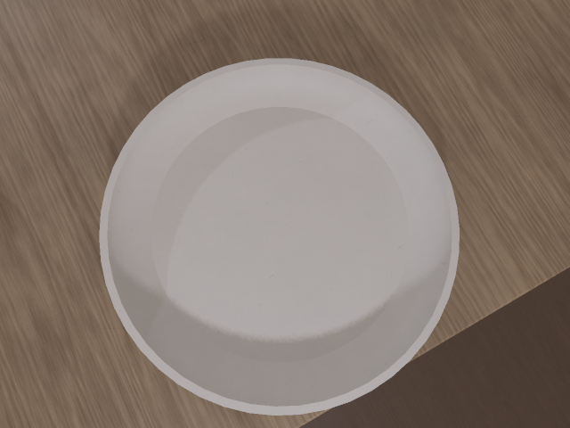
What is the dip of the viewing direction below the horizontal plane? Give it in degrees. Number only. 79
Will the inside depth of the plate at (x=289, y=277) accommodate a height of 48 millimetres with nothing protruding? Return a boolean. false
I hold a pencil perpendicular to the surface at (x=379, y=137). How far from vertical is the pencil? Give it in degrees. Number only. 32
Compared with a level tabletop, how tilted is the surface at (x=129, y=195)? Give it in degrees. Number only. 47
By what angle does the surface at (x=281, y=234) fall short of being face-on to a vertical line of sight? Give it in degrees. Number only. 0
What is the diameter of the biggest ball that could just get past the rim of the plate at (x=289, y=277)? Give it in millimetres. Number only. 216
